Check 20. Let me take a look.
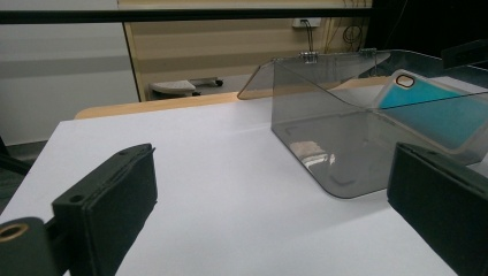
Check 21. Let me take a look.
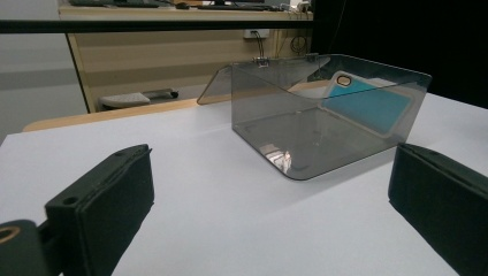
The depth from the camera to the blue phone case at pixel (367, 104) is 10.7 in.
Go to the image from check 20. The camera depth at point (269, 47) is 59.1 in.
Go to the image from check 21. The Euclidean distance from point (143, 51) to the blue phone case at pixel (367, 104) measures 51.4 in.
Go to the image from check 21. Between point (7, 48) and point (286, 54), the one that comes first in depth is point (7, 48).
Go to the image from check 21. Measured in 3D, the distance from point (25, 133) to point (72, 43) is 40.3 in.
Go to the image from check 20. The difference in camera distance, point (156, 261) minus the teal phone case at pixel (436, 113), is -1.2 in.
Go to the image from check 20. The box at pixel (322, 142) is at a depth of 9.5 in.
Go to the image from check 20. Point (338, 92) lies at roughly 15.3 in from the camera.
